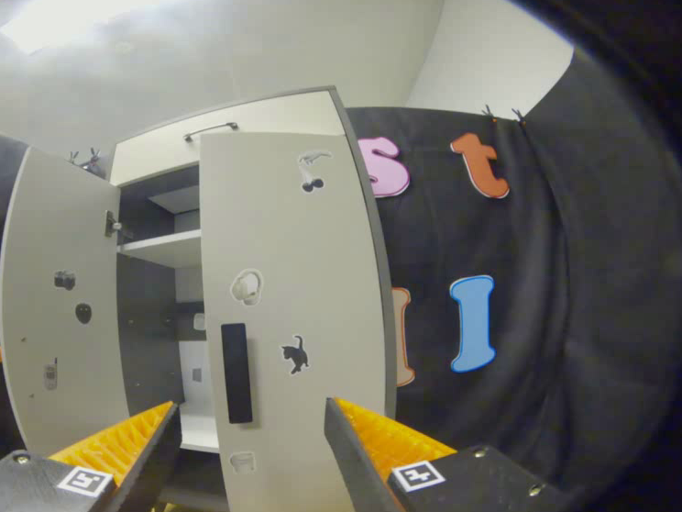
Is the surface at (215, 128) or the surface at (179, 294) the nearer one?
A) the surface at (215, 128)
B) the surface at (179, 294)
A
Who is nearer to the camera, the surface at (44, 94) or the surface at (126, 334)?
A) the surface at (126, 334)
B) the surface at (44, 94)
A
In terms of distance from the camera, by what margin does the surface at (100, 96) exceed the surface at (121, 409)?
A) 298 centimeters
B) 106 centimeters
C) 500 centimeters
D) 178 centimeters
B
How far is the surface at (296, 416) from me, looking through this camera?
A) 37 centimeters
B) 23 centimeters
A
